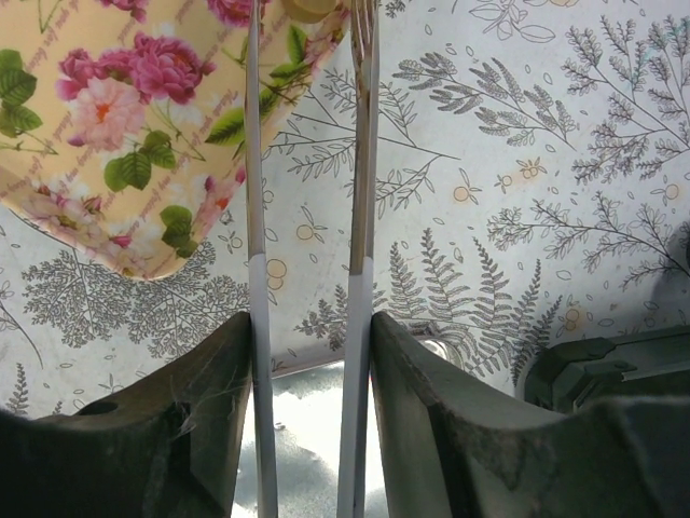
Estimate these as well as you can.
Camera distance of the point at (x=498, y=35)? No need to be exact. 249 mm
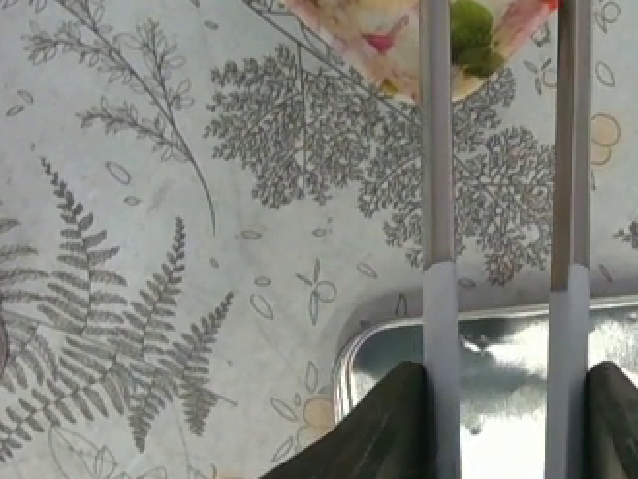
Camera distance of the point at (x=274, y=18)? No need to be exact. 268 mm
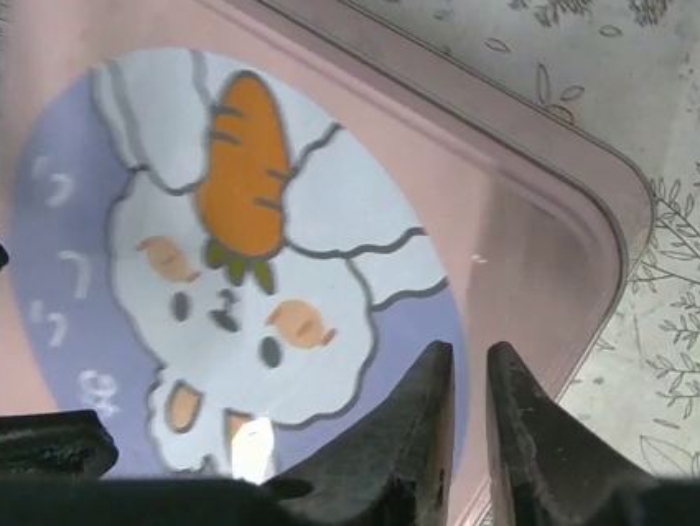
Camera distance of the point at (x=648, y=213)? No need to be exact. 189 mm
